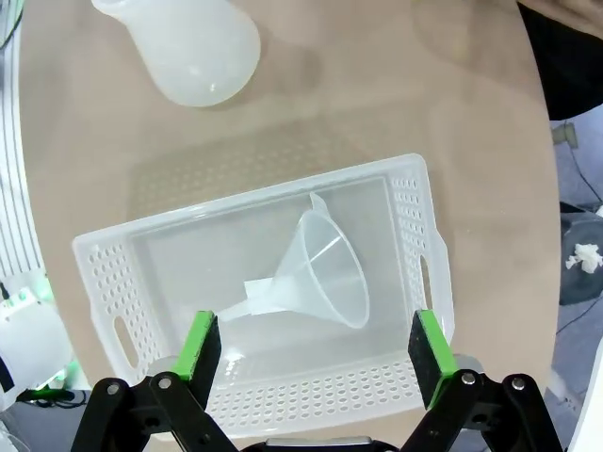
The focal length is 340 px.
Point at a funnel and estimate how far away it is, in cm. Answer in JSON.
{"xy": [330, 268], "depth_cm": 32.0}
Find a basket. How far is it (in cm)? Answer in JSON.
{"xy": [415, 201], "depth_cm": 25.1}
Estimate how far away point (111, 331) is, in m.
0.26
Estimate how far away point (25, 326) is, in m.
0.40
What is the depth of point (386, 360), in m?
0.34
